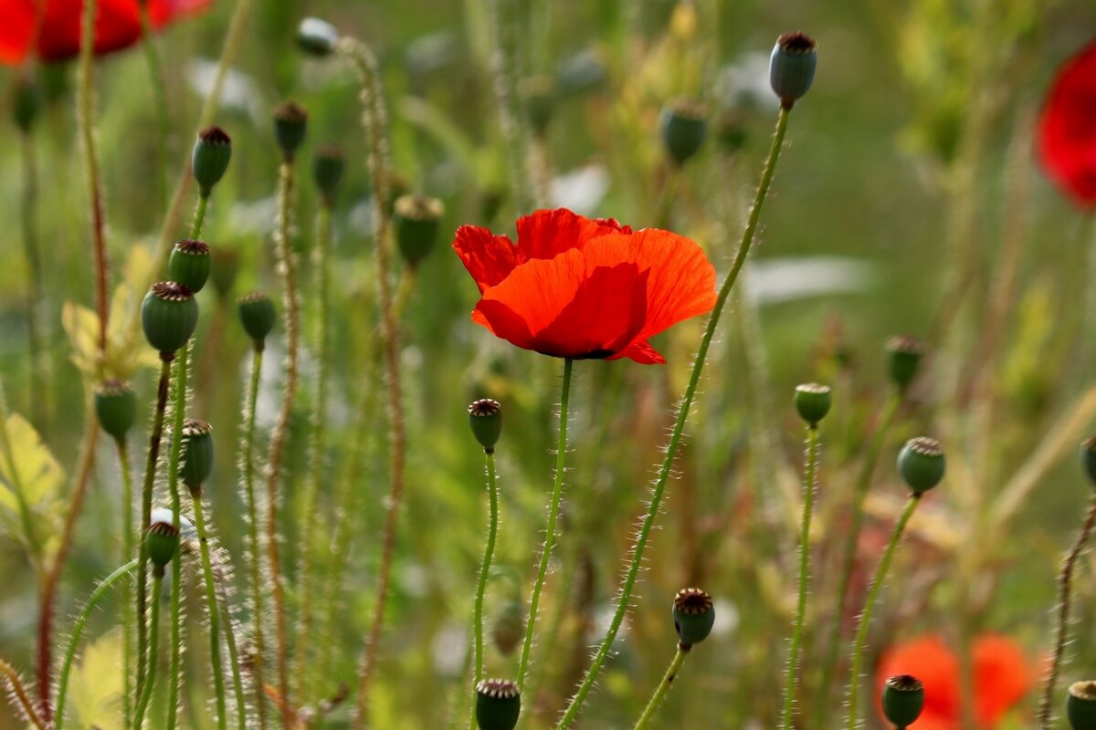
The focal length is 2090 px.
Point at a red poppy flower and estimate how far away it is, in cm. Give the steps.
Location: (584, 285)
Opposite edges: (468, 272), (713, 296)
Size in pixels = √((713 − 468)² + (296 − 272)²) = 246 px
Actual size ≈ 5.5 cm
Depth = focal length × actual size ÷ size in pixels = 2090 × 5.5 ÷ 246 = 46.7 cm
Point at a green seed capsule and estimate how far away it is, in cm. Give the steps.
Location: (416, 225)
Opposite edges: (412, 268), (420, 195)
Size in pixels = √((420 − 412)² + (268 − 195)²) = 73 px
Actual size ≈ 1.9 cm
Depth = focal length × actual size ÷ size in pixels = 2090 × 1.9 ÷ 73 = 54.4 cm
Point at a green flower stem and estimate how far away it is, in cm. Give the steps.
Location: (313, 450)
Opposite edges: (305, 700), (327, 209)
Size in pixels = √((327 − 305)² + (700 − 209)²) = 491 px
Actual size ≈ 12.8 cm
Depth = focal length × actual size ÷ size in pixels = 2090 × 12.8 ÷ 491 = 54.5 cm
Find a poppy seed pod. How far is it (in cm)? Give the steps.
Location: (793, 67)
Opposite edges: (785, 108), (799, 32)
Size in pixels = √((799 − 785)² + (108 − 32)²) = 77 px
Actual size ≈ 1.7 cm
Depth = focal length × actual size ÷ size in pixels = 2090 × 1.7 ÷ 77 = 46.1 cm
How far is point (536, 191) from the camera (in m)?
0.703
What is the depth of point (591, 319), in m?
0.465
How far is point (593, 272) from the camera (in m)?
0.467
